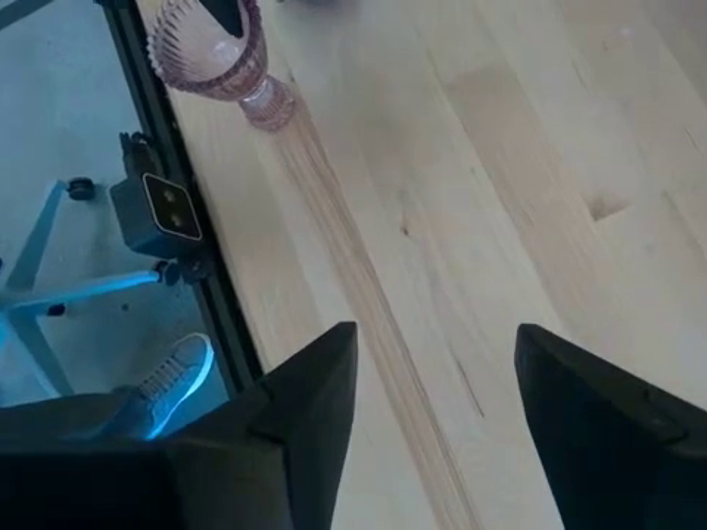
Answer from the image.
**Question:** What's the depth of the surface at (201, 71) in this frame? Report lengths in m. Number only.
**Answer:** 0.281

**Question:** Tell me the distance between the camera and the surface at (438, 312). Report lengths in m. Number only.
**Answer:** 0.305

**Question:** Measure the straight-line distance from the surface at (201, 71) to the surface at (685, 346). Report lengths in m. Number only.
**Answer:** 0.324

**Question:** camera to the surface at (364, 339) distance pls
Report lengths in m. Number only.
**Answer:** 0.316

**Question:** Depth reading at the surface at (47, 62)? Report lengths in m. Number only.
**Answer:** 1.514

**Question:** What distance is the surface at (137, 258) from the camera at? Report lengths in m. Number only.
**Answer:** 1.324

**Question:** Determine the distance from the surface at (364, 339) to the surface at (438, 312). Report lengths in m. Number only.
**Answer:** 0.051

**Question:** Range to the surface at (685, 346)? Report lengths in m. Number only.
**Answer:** 0.264

